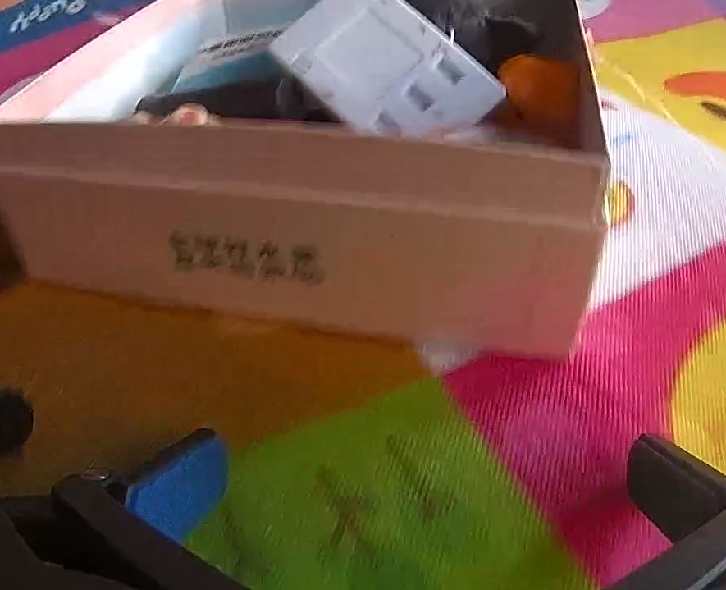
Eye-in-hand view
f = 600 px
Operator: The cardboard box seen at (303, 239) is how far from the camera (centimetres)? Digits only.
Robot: 16.5
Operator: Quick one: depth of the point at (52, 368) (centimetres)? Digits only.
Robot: 18.2
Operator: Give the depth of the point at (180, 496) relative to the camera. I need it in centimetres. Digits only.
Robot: 10.9
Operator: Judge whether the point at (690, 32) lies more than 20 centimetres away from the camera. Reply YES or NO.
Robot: YES.
